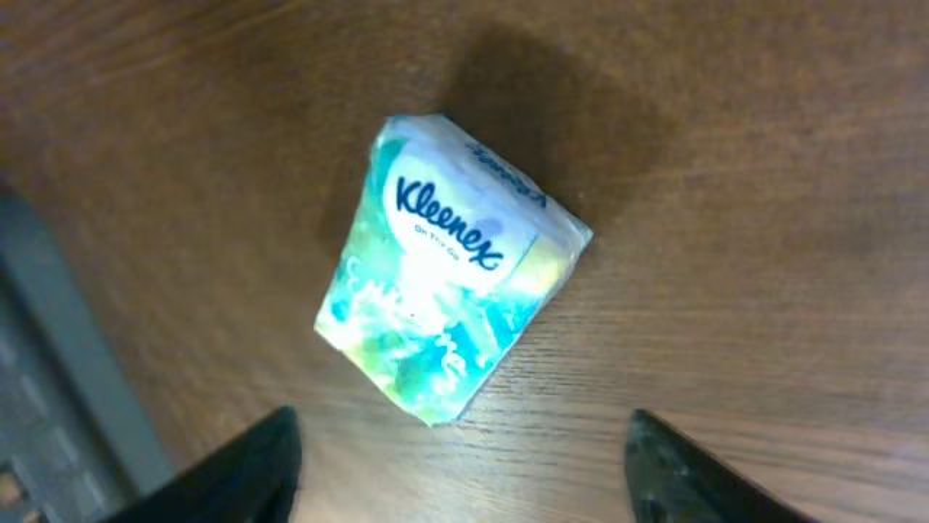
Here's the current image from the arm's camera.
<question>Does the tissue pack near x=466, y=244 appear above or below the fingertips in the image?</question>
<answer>above</answer>
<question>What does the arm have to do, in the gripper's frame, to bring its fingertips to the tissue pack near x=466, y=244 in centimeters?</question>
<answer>right 0.1; up 2.9; forward 2.8</answer>
